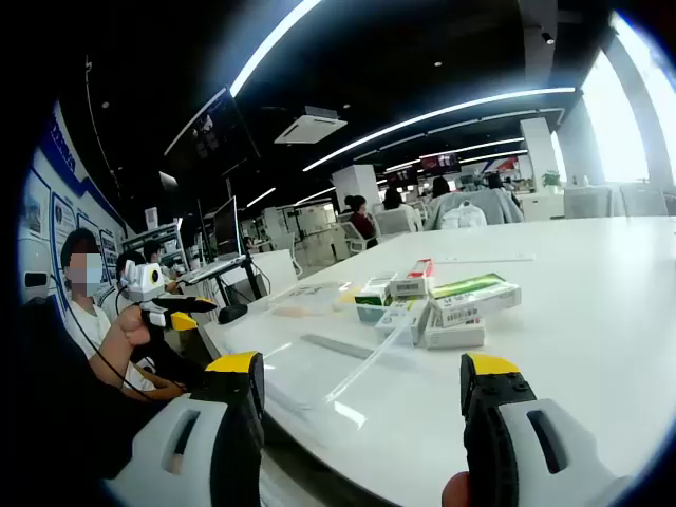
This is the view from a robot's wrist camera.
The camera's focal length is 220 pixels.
depth from camera for the spot at pixel (350, 437)
(Unit: centimeters) Roughly is fine.
16cm
Say how far the spot at pixel (350, 437) is from the spot at pixel (255, 312). (Unit: centimeters) Roughly is fine.
49cm
Tell me if the spot at pixel (409, 130) is farther away than the spot at pixel (255, 312). Yes or no?
yes
How far back from the spot at pixel (487, 368) is the spot at pixel (400, 114) along the optical axis, in centimeters? Roughly is fine.
350cm
